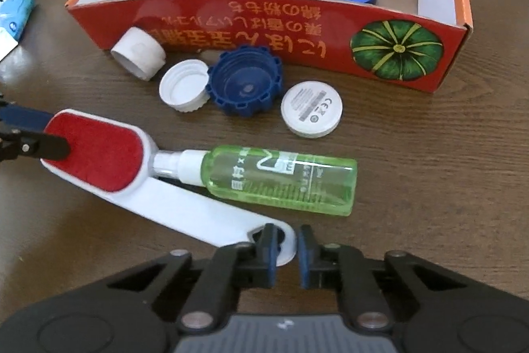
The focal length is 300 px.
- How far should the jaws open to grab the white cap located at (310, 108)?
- 40 millimetres
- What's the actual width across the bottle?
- 31 millimetres
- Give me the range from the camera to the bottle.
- 158 millimetres
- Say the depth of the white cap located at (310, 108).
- 194 millimetres
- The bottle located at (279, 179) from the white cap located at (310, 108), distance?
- 60 millimetres
